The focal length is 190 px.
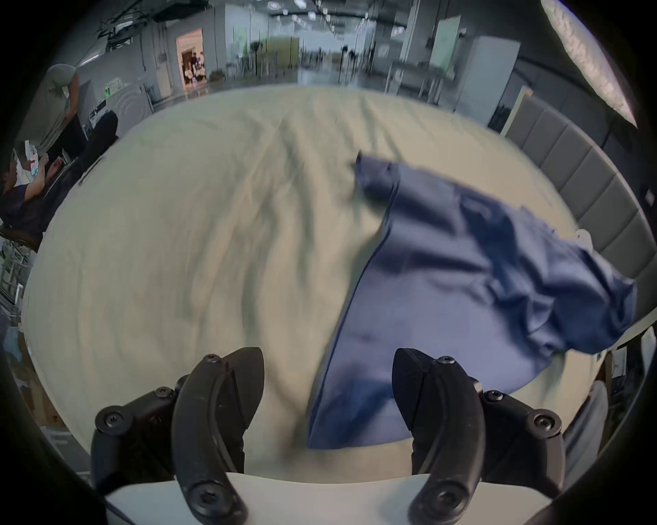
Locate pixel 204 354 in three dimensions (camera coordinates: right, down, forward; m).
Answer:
(-0.087, 0.063, 0.109)

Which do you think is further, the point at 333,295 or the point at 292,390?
the point at 333,295

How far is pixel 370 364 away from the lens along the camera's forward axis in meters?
0.120

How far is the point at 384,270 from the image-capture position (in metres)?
0.154

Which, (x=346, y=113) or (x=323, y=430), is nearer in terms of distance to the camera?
(x=323, y=430)

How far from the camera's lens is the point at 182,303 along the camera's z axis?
0.124m

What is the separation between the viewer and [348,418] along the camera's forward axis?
0.324 ft

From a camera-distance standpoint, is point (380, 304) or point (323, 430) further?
point (380, 304)

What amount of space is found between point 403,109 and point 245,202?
0.568 m

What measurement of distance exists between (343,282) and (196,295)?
0.116 metres

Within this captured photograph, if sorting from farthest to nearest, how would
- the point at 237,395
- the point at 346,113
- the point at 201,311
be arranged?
the point at 346,113 > the point at 201,311 > the point at 237,395

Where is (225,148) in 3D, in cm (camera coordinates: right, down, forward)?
(-15.9, -17.7, 23.9)

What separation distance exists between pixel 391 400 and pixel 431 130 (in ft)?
1.756

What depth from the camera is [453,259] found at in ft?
0.521

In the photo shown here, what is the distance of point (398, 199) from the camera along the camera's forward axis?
179mm

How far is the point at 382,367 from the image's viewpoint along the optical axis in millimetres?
122

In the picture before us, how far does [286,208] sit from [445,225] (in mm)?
159

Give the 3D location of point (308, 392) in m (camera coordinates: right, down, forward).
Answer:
(-0.013, 0.082, 0.106)

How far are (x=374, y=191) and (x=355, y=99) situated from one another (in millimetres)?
476

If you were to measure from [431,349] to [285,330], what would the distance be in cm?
11.7

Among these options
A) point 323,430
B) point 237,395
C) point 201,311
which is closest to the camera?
point 237,395

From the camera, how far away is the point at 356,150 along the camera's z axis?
0.819 feet

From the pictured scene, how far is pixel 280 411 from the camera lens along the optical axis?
0.097m
